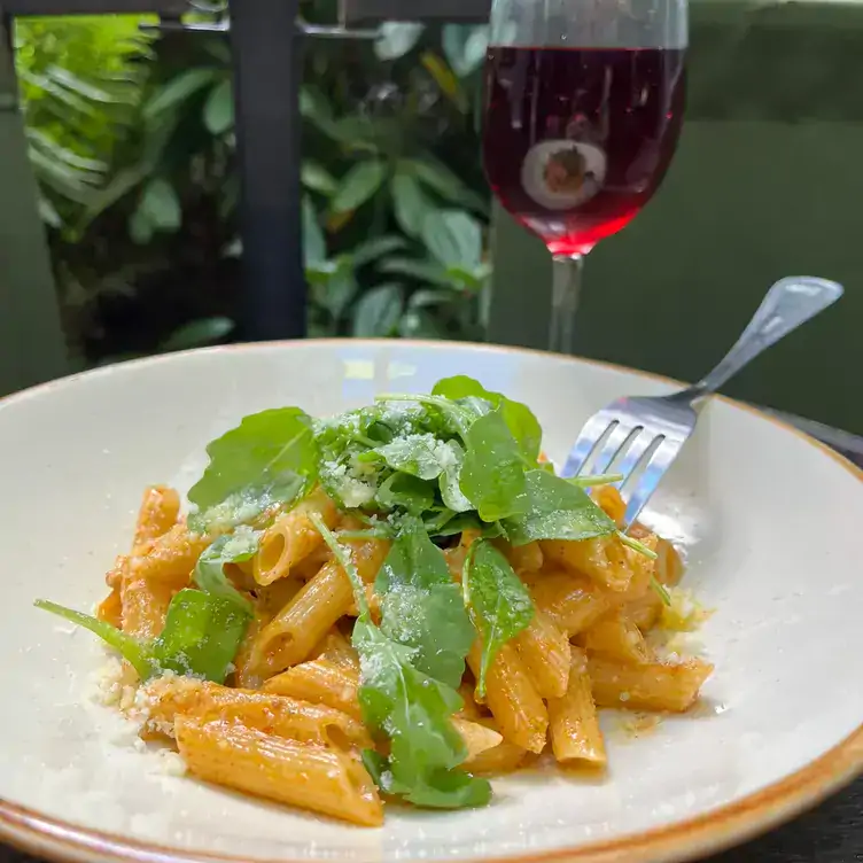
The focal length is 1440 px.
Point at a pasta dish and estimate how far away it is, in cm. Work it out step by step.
Location: (390, 606)
Endpoints: (41, 606), (670, 592)
Apparent size = sqrt((670 - 41)^2 + (606 - 592)^2) = 629 px
Physical size ≈ 17.1 cm
Depth = focal length * physical size / apparent size = 1440 * 17.1 / 629 = 39.1 cm
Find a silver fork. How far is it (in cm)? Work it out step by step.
Location: (676, 416)
Endpoints: (561, 475), (825, 280)
Apparent size = sqrt((825 - 561)^2 + (475 - 280)^2) = 328 px
Physical size ≈ 10.7 cm
Depth = focal length * physical size / apparent size = 1440 * 10.7 / 328 = 47.0 cm
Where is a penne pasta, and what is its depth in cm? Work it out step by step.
Location: (250, 712)
Endpoints: (147, 696), (367, 732)
Apparent size = sqrt((367 - 147)^2 + (732 - 696)^2) = 223 px
Physical size ≈ 5.7 cm
Depth = focal length * physical size / apparent size = 1440 * 5.7 / 223 = 36.8 cm
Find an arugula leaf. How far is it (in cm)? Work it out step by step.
Location: (406, 713)
Endpoints: (315, 515), (450, 807)
Apparent size = sqrt((450 - 315)^2 + (807 - 515)^2) = 322 px
Physical size ≈ 7.8 cm
Depth = focal length * physical size / apparent size = 1440 * 7.8 / 322 = 34.9 cm
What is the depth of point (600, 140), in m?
0.480
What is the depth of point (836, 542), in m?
0.407
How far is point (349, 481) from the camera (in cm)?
40.3
